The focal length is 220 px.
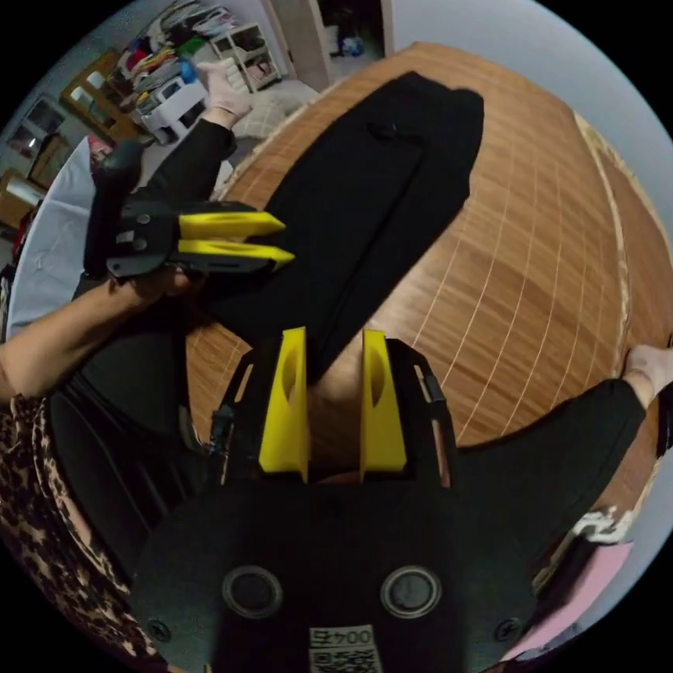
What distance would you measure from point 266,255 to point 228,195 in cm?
24.8

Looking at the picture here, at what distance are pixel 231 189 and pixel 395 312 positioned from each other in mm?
377

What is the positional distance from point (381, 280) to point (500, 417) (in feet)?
0.84

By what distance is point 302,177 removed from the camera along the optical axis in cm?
26.9

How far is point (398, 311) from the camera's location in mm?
279

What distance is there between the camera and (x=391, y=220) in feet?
0.88

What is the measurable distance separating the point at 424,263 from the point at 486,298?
0.10 metres

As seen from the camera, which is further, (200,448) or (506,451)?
(200,448)

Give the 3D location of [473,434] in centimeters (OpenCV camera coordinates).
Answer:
(19.0, 13.4, 25.0)

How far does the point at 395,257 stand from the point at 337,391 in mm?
188

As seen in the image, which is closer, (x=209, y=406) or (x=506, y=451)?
(x=506, y=451)

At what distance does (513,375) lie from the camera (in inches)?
9.78

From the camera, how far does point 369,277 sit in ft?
0.87

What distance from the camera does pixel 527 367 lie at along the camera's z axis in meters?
0.24

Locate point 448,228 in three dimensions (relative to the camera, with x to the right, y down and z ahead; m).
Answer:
(0.164, -0.160, 0.279)

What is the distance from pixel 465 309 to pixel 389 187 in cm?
19.1

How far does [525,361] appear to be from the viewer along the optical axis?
0.25m

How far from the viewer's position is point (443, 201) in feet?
0.84

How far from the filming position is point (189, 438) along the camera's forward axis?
302mm

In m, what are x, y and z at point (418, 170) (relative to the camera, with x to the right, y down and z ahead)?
(0.122, -0.251, 0.263)
